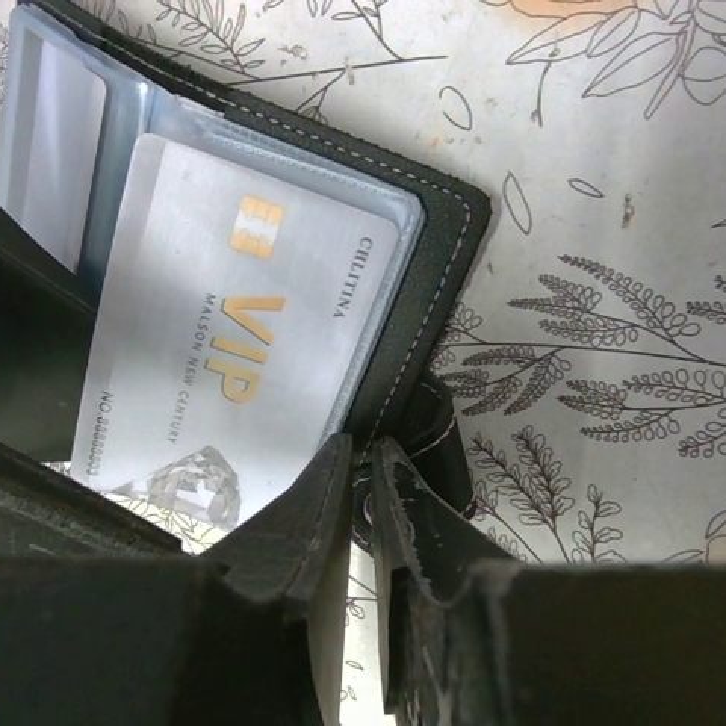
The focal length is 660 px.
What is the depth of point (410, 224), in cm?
13.6
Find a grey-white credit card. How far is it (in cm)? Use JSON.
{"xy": [244, 298], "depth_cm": 14.7}
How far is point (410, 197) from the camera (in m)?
0.136
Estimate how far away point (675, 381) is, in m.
0.125
